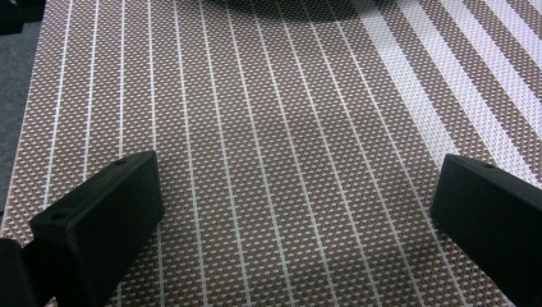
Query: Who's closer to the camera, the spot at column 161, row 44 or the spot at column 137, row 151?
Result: the spot at column 137, row 151
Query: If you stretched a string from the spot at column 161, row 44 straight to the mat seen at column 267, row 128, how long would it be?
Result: roughly 67mm
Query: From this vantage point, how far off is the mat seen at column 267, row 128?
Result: roughly 108mm
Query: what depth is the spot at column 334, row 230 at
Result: roughly 92mm
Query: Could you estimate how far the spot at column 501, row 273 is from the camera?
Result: roughly 64mm
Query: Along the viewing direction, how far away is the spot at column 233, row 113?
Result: roughly 111mm
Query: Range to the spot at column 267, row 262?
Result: roughly 87mm
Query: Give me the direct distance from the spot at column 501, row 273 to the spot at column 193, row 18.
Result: roughly 149mm
